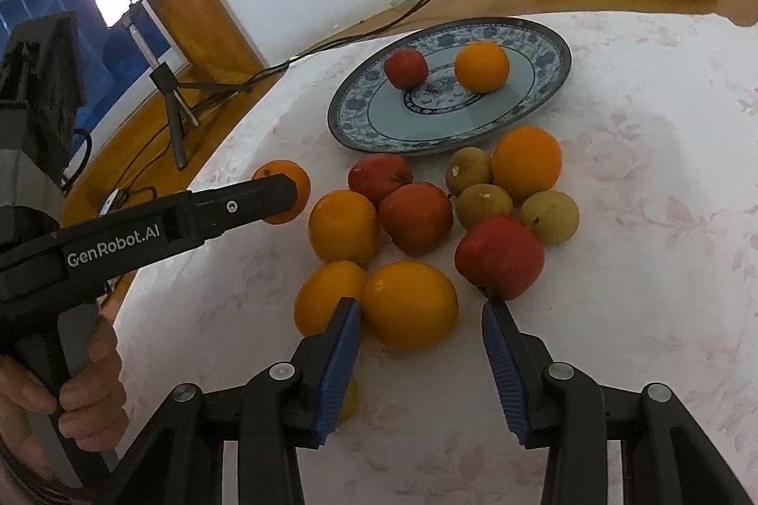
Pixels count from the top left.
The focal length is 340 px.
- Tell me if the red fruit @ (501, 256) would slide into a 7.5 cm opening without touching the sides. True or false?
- true
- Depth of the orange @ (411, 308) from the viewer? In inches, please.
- It's 4.7 in away.
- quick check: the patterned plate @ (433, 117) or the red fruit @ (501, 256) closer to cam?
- Should be the red fruit.
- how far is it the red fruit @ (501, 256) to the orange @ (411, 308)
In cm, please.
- Somewhere around 3.6 cm.
